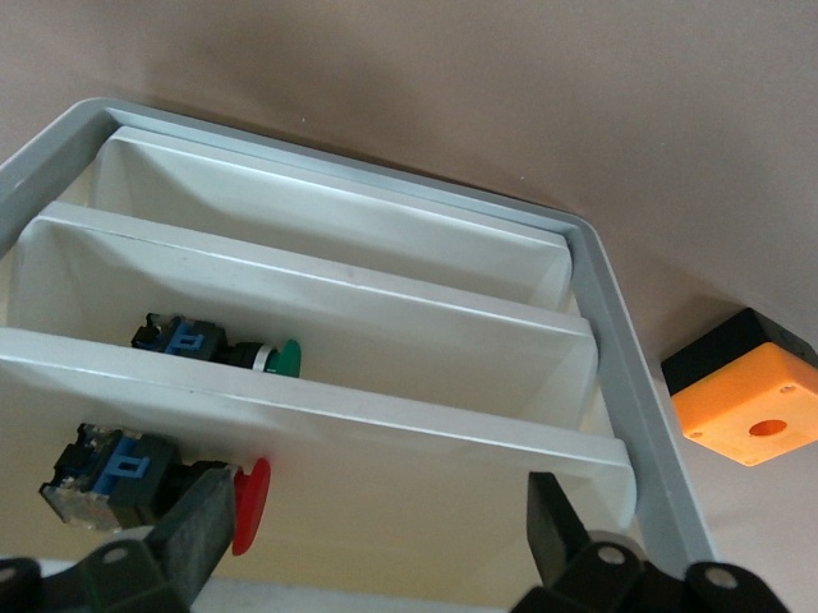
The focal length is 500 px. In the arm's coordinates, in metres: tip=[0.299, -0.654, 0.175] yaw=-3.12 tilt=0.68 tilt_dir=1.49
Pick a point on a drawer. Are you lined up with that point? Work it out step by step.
Drawer: pixel (384, 434)
Spot straight below the gripper: (389, 433)
Error right in the picture ≈ -0.002 m
Error up in the picture ≈ -0.001 m
Picture right, in the arm's axes = (cos(yaw), sin(yaw)) = (cos(-3.12), sin(-3.12)) = (-1.000, -0.022)
Picture up, in the arm's axes = (-sin(yaw), cos(yaw)) = (0.022, -1.000)
Move = error right × picture right + error up × picture up = -0.002 × (-1.000, -0.022) + (-0.001) × (0.022, -1.000) = (0.002, 0.001) m
New position = tip + move = (0.299, -0.654) + (0.002, 0.001) = (0.301, -0.653) m
Distance to move = √(0.002² + 0.001²) = 0.002 m
Lined up (within 0.02 m)? 0.002 < 0.02, so yes
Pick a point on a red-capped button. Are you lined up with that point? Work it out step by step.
Red-capped button: pixel (141, 480)
Spot straight below the gripper: (389, 433)
Error right in the picture ≈ -0.097 m
Error up in the picture ≈ -0.019 m
Picture right, in the arm's axes = (cos(yaw), sin(yaw)) = (cos(-3.12), sin(-3.12)) = (-1.000, -0.022)
Picture up, in the arm's axes = (-sin(yaw), cos(yaw)) = (0.022, -1.000)
Move = error right × picture right + error up × picture up = -0.097 × (-1.000, -0.022) + (-0.019) × (0.022, -1.000) = (0.097, 0.021) m
New position = tip + move = (0.299, -0.654) + (0.097, 0.021) = (0.396, -0.633) m
Distance to move = √(0.097² + 0.021²) = 0.099 m
Lined up (within 0.02 m)? 0.099 ≥ 0.02, so no
